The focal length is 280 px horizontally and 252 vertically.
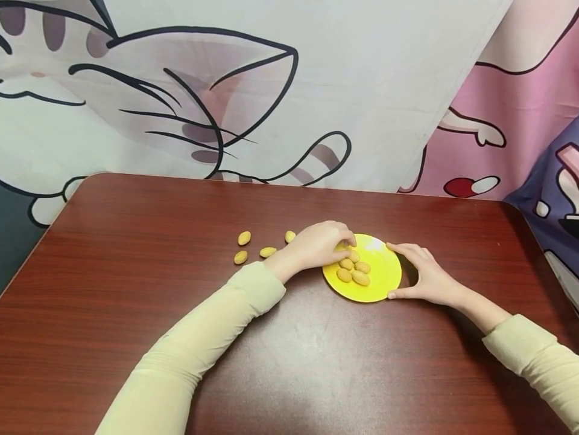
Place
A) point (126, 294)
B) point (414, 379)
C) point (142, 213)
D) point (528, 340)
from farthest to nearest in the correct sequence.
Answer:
point (142, 213)
point (126, 294)
point (414, 379)
point (528, 340)

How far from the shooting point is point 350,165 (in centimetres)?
59.2

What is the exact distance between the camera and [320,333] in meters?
0.459

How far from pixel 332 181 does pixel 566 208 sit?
0.433m

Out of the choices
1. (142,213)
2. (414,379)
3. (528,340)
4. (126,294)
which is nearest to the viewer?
(528,340)

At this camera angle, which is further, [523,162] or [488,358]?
[523,162]

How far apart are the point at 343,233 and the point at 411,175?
25.4 centimetres

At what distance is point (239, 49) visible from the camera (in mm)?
405

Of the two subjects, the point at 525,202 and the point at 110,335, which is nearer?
the point at 110,335

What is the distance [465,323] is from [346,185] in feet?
1.251

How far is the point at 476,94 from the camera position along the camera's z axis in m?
0.441

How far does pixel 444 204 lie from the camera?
2.155ft

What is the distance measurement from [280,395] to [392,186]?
0.499 m

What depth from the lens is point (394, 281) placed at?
50.5 cm

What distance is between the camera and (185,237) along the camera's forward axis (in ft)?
1.855

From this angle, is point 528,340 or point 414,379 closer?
point 528,340

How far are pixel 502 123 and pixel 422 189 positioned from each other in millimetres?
210

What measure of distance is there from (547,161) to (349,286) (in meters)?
0.457

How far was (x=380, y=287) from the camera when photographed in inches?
19.60

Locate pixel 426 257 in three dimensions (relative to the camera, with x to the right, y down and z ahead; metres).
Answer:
(0.251, 0.080, 0.502)

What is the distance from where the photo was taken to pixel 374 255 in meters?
0.526

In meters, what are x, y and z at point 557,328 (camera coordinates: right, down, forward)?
(0.481, 0.221, 0.477)

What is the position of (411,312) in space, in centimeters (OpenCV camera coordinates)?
(21.7, 18.6, 48.7)
